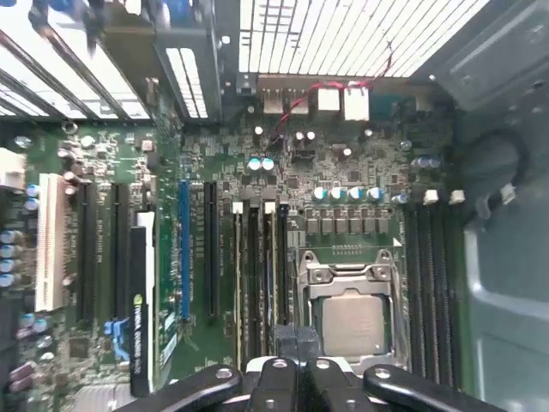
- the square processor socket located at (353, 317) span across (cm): 4.5
